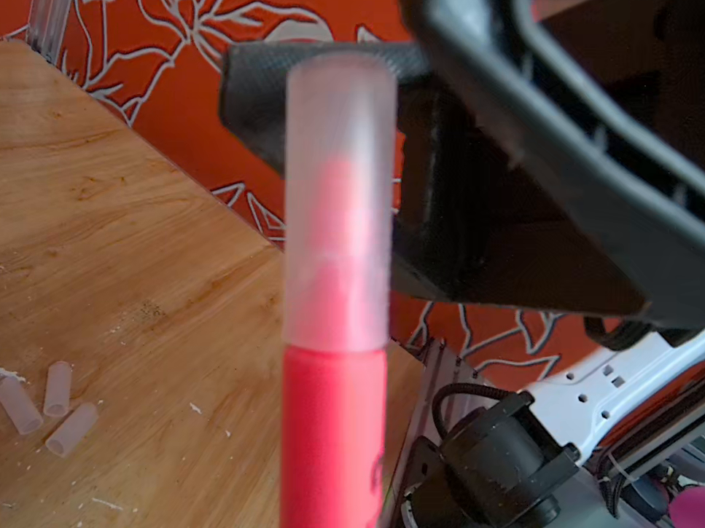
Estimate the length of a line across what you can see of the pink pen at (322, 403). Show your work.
Real size ≈ 1.3 cm
Opposite edges: (283, 403), (384, 405)
Size in pixels = √((384 - 283)² + (405 - 403)²) = 101 px
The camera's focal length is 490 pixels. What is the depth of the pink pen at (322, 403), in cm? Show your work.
Distance = focal length × real size / size in pixels = 490 × 1.3 / 101 = 6.3 cm
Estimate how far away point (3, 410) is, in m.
0.33
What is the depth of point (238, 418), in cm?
42.5
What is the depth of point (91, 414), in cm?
34.6
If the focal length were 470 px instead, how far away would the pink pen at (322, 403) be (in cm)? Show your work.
Distance = focal length × real size / size in pixels = 470 × 1.3 / 101 = 6.0 cm
